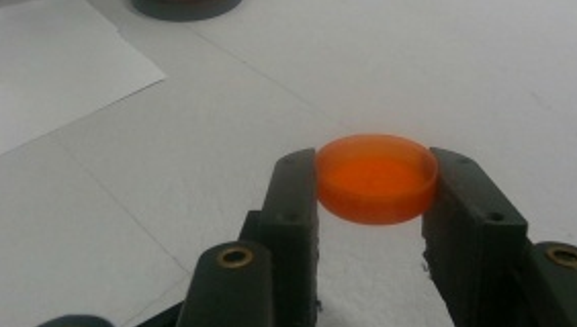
| viewer distance to point column 140, row 80 | 8.7 in |
| point column 555, row 252 camera distance | 2.6 in |
| farther item, point column 138, row 164 vs point column 299, row 248 | Point column 138, row 164 |
| point column 412, row 41 observed depth | 9.6 in |
| point column 35, row 72 range from camera | 8.9 in |
| point column 324, row 262 depth | 6.1 in |
| estimated 3D distance, point column 555, row 252 to point column 35, row 72 | 9.3 in |
